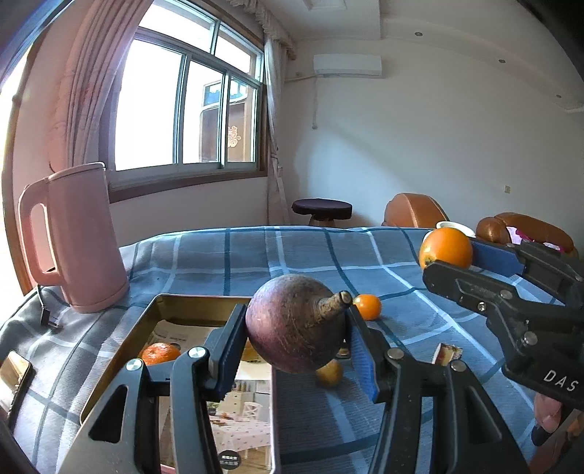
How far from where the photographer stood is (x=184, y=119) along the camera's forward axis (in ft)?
4.111

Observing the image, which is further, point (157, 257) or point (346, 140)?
point (346, 140)

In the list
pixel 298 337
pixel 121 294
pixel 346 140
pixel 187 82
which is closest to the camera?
pixel 298 337

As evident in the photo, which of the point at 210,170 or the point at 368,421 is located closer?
the point at 368,421

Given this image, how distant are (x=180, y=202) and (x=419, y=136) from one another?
2444mm

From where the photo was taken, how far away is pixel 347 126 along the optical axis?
2.225 m

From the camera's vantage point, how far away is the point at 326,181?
254.5 cm

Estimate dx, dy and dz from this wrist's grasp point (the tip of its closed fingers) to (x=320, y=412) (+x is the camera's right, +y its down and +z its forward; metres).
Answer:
(0.023, 0.106, 0.027)

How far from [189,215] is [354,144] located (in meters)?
1.916

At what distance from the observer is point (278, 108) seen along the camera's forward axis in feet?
6.785

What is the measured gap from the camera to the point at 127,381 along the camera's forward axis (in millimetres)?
51

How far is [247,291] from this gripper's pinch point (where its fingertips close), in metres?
0.229

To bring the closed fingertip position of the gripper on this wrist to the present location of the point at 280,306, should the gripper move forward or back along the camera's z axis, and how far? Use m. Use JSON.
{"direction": "back", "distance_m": 0.038}

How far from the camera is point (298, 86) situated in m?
2.191

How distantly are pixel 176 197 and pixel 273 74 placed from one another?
66.31 inches

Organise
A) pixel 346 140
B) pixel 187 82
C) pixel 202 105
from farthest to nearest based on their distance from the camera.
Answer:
pixel 346 140 > pixel 202 105 > pixel 187 82

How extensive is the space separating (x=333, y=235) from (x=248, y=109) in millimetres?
2203

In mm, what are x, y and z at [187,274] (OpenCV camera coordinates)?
(-189, 41, 367)

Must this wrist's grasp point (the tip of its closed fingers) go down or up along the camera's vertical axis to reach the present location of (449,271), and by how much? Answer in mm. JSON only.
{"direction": "up", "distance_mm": 25}

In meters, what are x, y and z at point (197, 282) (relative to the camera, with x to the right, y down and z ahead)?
(-0.165, 0.052, 0.356)

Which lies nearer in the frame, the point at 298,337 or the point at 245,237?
the point at 298,337

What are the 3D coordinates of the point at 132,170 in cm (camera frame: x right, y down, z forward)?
(-88.9, -44.9, 94.0)

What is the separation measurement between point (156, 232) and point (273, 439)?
52.30 inches

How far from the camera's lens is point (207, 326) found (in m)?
0.259

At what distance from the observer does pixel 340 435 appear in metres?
0.134

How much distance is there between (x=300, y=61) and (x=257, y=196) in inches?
73.05

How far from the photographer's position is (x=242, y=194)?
2.027m
